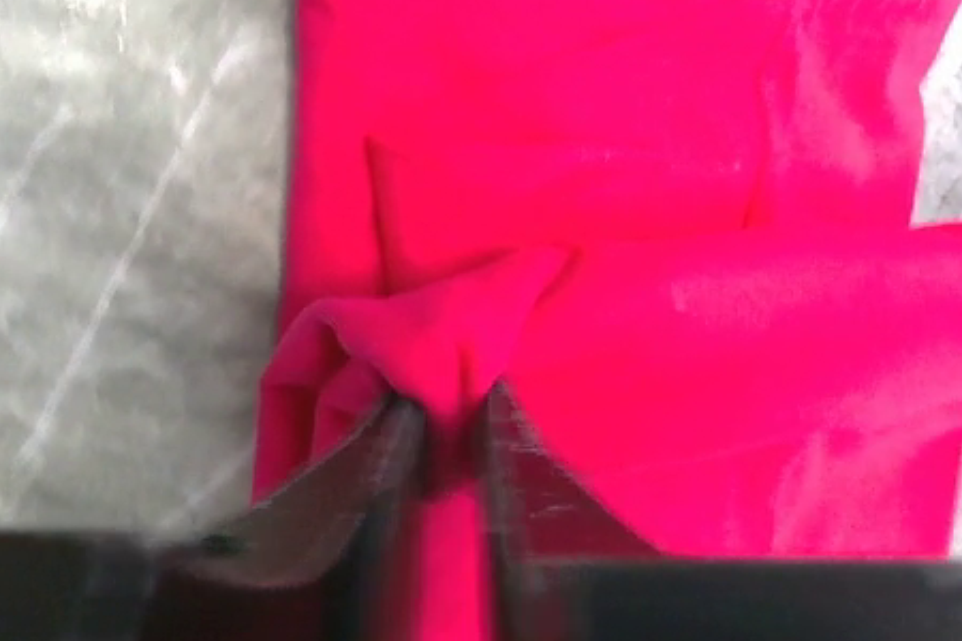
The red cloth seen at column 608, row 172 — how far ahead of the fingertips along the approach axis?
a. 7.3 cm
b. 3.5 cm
a
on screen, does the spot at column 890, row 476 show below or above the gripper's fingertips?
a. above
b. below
b
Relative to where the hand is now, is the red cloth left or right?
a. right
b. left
a
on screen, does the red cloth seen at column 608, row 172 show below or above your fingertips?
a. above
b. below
a
